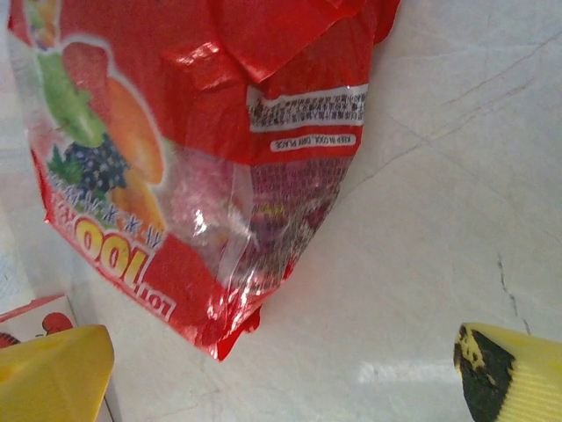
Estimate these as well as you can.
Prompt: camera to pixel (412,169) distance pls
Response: 0.117 meters

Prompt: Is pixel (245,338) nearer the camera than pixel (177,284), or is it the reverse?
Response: pixel (177,284)

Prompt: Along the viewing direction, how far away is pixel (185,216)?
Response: 0.116 meters

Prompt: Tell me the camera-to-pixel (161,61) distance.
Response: 0.089 meters

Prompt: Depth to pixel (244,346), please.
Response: 0.198 meters

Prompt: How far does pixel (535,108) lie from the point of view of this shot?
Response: 0.094 meters

